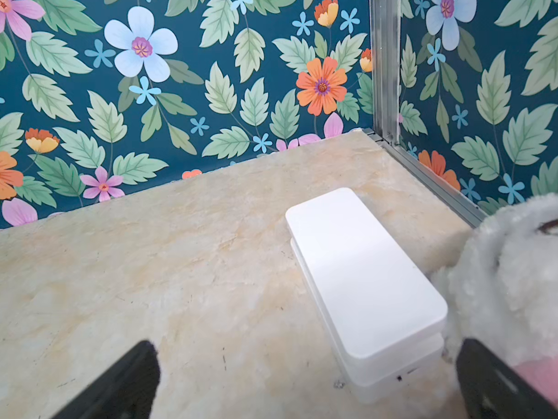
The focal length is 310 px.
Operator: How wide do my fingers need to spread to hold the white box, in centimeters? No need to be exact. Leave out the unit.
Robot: 7
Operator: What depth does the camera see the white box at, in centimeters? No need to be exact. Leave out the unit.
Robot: 19
